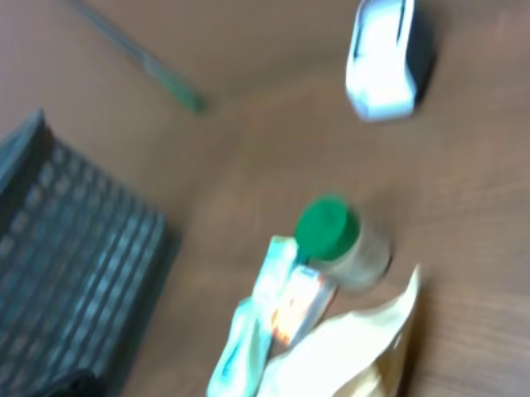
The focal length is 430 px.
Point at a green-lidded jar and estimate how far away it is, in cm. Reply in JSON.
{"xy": [342, 244], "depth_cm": 39.5}
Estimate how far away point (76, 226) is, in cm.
60.8
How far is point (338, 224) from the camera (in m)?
0.397
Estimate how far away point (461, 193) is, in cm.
43.2
